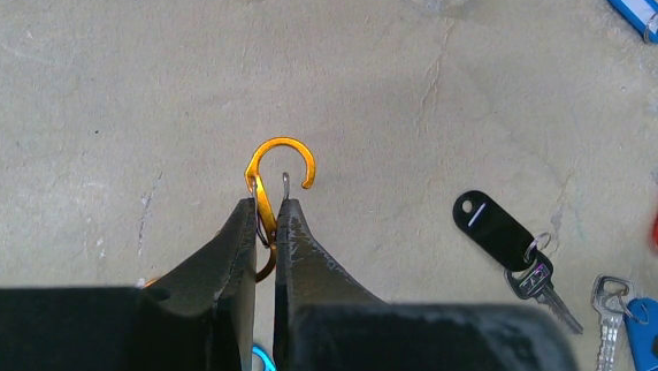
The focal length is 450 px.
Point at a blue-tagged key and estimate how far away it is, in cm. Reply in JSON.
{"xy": [641, 313], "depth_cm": 23.1}
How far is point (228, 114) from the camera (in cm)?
20.4
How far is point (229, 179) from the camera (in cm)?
20.2
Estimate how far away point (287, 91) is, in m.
0.210
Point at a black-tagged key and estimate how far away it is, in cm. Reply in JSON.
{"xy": [480, 217], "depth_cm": 22.0}
